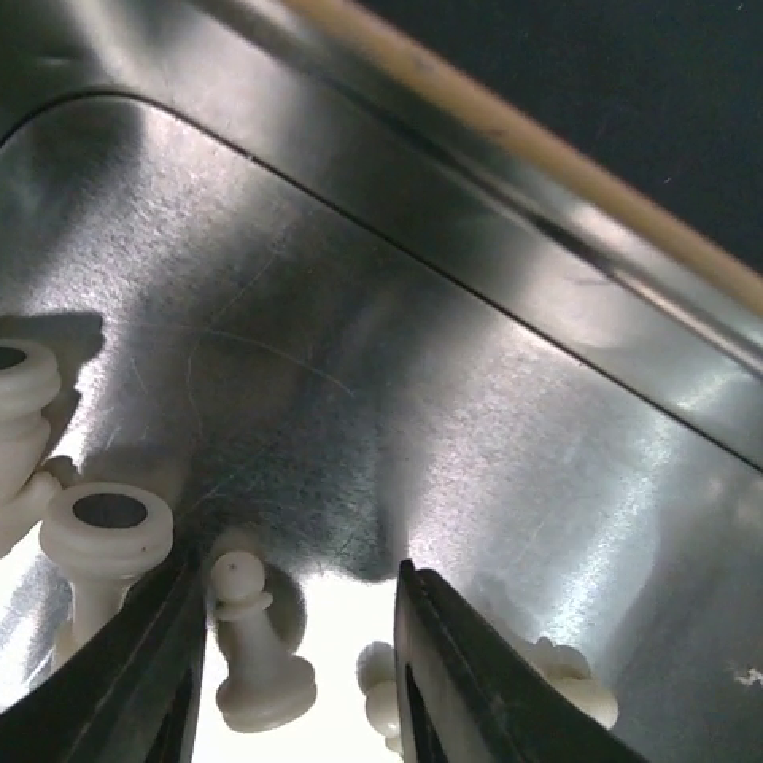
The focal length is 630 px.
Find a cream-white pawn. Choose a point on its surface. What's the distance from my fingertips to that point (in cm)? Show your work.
Where the fingertips would meet: pixel (301, 601), depth ≈ 9.6 cm
Cream-white pawn: pixel (269, 690), depth ≈ 9.5 cm
Ahead = object depth − fingertip depth = 9.5 − 9.6 = -0.1 cm
Right of the fingertips ≈ -0.5 cm
Down from the fingertips ≈ 1.4 cm
Total distance = √(ahead² + right² + down²) = √((-0.1)² + (-0.5)² + 1.4²) = 1.5 cm
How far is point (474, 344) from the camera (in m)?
0.101
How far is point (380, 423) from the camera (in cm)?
10.0
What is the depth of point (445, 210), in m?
0.068
